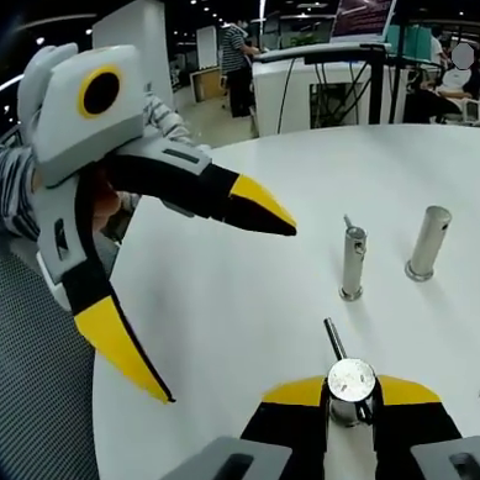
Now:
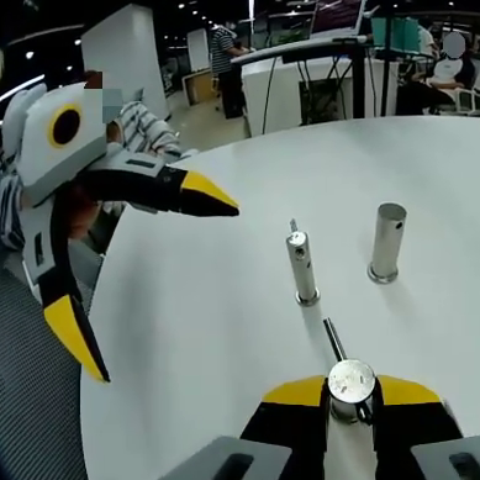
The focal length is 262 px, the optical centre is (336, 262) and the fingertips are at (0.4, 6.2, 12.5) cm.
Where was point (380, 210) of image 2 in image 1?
[428, 211]
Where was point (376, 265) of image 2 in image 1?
[415, 264]
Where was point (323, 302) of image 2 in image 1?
[365, 298]
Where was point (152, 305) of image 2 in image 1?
[178, 303]
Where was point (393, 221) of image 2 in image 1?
[439, 223]
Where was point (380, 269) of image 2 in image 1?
[418, 268]
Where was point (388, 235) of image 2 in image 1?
[432, 235]
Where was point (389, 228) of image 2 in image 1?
[434, 229]
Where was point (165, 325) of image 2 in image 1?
[195, 323]
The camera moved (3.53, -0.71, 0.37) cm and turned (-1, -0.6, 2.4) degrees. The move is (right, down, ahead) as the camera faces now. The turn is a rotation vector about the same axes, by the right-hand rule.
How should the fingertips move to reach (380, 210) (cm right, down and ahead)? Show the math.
Match in image 1: (428, 211)
Lens distortion: small
With the camera's turn undone = (428, 211) rotated by (1, 0.6, -2.4) degrees = (429, 202)
Shift in x = 429 - 380 = 49 px
Pixels from centre = 429 - 336 = 93 px
Depth = (focal length * move right - pixels from centre * move ahead) / shift = (262 * 3.53 - 93 * 0.37) / 49 = (924.86 - 34.41) / 49 = 890.45 / 49 = 18.2 cm
Right of the camera = (x - centre x) * depth / focal length = (380 - 336) * 18.2 / 262 = 3.1 cm
Down from the camera = (y - centre y) * depth / focal length = (210 - 262) * 18.2 / 262 = -3.6 cm
Offset = (right, down, depth) - fingertips = (3.1, -3.6, 18.2) - (0.4, 6.2, 12.5) = (2.7, -9.8, 5.7) cm
Is that point where the fingertips would close? no
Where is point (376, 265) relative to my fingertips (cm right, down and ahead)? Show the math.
Match in image 1: (415, 264)
Lens distortion: small
With the camera's turn undone = (415, 264) rotated by (1, 0.6, -2.4) degrees = (418, 256)
Shift in x = 418 - 376 = 42 px
Pixels from centre = 418 - 336 = 82 px
Depth = (focal length * move right - pixels from centre * move ahead) / shift = (262 * 3.53 - 82 * 0.37) / 42 = (924.86 - 30.34) / 42 = 894.52 / 42 = 21.3 cm
Right of the camera = (x - centre x) * depth / focal length = (376 - 336) * 21.3 / 262 = 3.3 cm
Down from the camera = (y - centre y) * depth / focal length = (265 - 262) * 21.3 / 262 = 0.2 cm
Offset = (right, down, depth) - fingertips = (3.3, 0.2, 21.3) - (0.4, 6.2, 12.5) = (2.9, -6.0, 8.8) cm
Is that point where the fingertips would close? no
